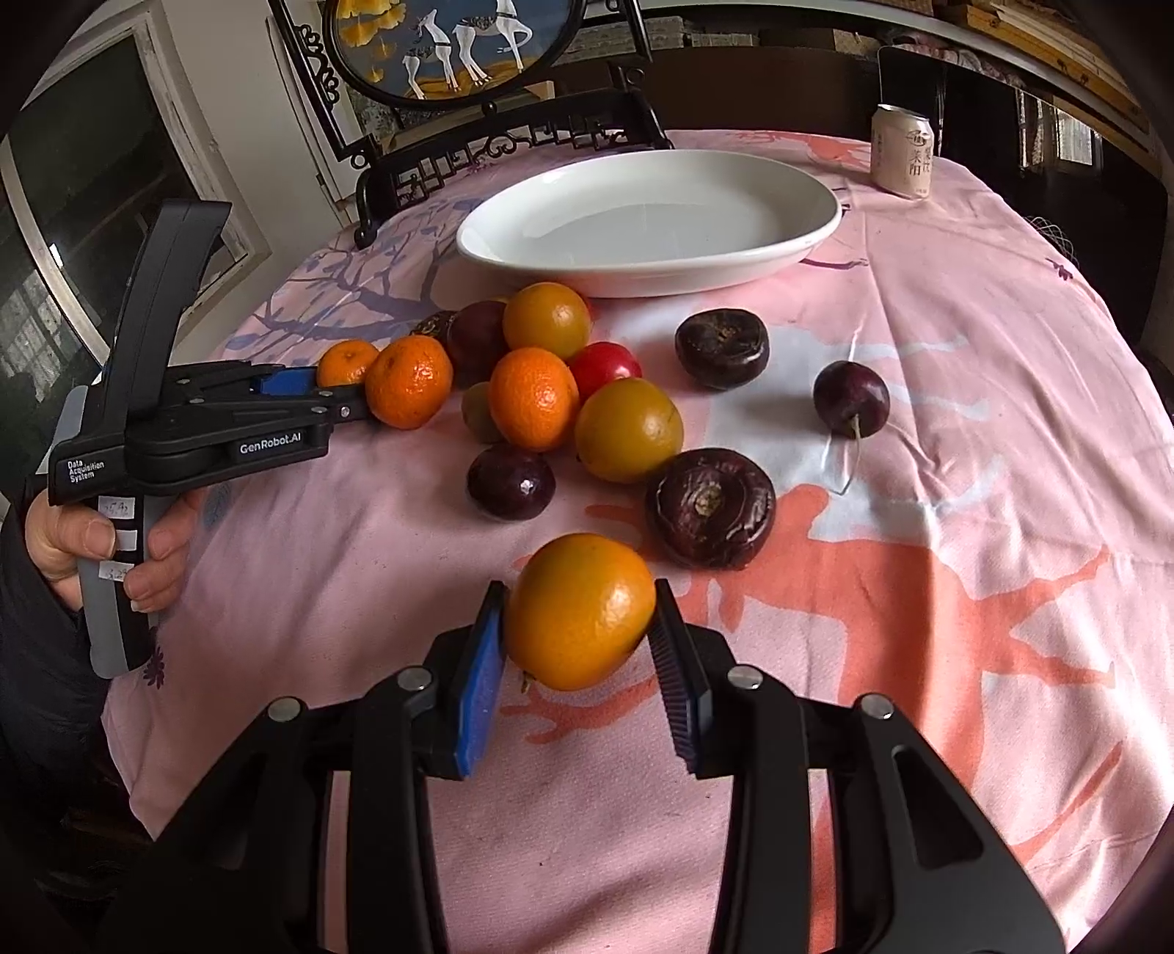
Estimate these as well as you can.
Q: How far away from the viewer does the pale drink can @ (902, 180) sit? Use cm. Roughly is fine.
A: Roughly 27 cm
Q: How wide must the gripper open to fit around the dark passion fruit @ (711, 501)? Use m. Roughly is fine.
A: Roughly 0.04 m
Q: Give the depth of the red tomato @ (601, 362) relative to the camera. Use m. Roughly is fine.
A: Roughly 0.17 m
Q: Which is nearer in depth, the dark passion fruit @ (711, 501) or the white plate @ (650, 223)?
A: The dark passion fruit
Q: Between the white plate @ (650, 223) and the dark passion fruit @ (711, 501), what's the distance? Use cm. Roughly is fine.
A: Roughly 24 cm
